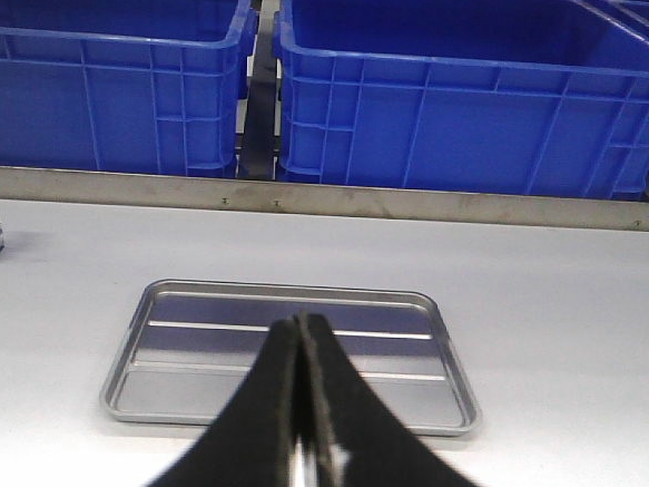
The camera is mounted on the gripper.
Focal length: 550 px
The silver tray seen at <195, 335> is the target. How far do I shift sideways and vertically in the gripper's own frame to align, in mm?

Left 74mm, down 159mm.

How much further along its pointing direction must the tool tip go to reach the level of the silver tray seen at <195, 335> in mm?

Around 248mm.

